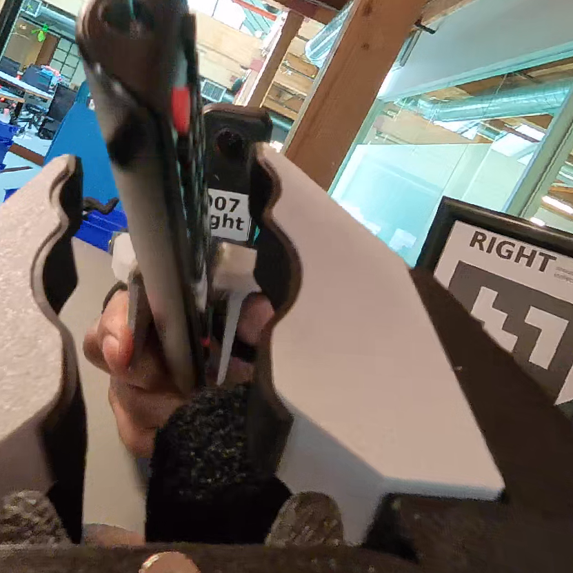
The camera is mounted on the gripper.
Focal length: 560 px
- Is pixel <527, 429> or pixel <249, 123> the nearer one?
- pixel <527, 429>
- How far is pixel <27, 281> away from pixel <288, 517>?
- 5.2 centimeters
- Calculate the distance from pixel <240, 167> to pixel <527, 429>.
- 26.9 centimeters
